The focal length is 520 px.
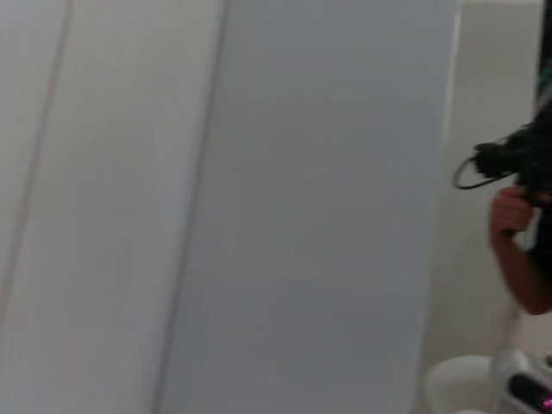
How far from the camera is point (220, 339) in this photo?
0.862 meters

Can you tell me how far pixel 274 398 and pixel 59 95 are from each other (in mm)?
543

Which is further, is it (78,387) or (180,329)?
(180,329)

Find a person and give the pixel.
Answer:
(521, 250)

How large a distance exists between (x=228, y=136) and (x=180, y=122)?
0.105 metres

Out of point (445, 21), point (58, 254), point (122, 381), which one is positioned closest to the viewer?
point (58, 254)

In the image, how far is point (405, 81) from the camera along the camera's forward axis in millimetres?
863

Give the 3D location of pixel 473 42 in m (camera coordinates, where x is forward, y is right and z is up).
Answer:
(1.307, 0.499, 0.411)

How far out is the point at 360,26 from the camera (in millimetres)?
891

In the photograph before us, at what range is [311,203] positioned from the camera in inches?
34.32

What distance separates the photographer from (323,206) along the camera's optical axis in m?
0.866

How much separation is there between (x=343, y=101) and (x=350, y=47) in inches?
3.60

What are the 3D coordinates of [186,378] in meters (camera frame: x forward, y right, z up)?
(0.862, -0.136, -0.276)

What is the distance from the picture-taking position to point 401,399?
78.5 cm

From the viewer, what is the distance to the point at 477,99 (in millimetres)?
1276

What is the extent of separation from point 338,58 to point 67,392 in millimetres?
648

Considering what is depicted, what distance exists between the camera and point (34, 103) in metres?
0.519

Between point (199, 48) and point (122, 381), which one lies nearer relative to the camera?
point (122, 381)
